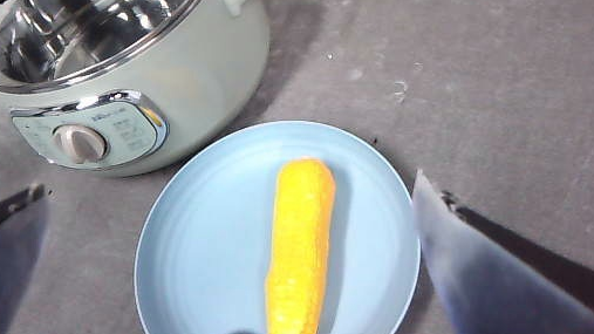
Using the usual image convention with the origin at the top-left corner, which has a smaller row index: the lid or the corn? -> the lid
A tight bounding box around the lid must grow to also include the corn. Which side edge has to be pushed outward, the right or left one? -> right
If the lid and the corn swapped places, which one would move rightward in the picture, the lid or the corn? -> the lid
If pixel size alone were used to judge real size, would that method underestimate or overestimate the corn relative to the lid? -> overestimate
